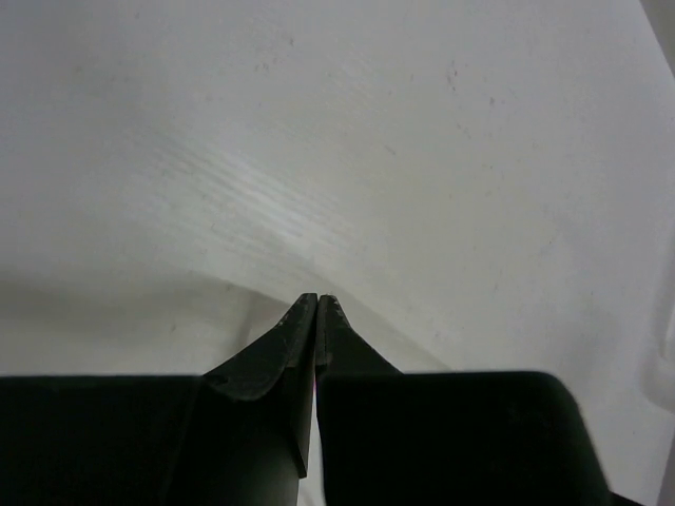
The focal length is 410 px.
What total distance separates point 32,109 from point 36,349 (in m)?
0.083

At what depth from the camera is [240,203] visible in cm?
18.1

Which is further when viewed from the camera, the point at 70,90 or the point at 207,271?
the point at 207,271

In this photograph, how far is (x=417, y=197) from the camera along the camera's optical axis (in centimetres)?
24.2

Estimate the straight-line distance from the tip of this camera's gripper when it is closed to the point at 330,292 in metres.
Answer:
0.065

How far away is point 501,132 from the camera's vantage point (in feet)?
0.920

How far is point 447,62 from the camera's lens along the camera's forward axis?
24.3 cm

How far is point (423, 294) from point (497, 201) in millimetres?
92

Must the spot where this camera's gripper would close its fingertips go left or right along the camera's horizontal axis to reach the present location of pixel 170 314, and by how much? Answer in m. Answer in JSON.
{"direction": "left", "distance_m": 0.061}

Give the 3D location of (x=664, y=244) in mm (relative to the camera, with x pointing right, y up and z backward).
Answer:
(407, 18, -494)

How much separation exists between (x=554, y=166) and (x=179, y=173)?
29.1cm

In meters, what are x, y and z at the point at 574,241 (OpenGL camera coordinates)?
(0.216, 0.015, -0.361)

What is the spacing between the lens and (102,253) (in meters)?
0.152

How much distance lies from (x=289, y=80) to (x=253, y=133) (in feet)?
0.101

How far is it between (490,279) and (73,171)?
25.9 centimetres

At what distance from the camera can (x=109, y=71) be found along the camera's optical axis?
14.6 centimetres

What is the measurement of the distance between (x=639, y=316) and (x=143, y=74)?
55.6cm

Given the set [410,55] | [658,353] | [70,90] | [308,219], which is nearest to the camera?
[70,90]

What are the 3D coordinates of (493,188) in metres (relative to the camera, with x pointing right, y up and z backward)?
(0.113, 0.049, -0.283)

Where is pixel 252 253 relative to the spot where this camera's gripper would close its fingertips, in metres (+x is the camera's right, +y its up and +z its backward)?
(-0.030, 0.019, -0.037)

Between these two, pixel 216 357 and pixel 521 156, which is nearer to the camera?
pixel 216 357

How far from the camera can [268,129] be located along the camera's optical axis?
184 millimetres

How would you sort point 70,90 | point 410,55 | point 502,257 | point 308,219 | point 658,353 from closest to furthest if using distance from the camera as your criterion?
1. point 70,90
2. point 308,219
3. point 410,55
4. point 502,257
5. point 658,353

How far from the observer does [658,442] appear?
578mm

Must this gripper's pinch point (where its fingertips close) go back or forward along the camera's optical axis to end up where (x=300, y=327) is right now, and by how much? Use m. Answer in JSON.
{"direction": "back", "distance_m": 0.042}

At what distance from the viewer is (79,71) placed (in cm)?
14.1

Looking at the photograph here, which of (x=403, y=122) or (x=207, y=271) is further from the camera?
(x=403, y=122)
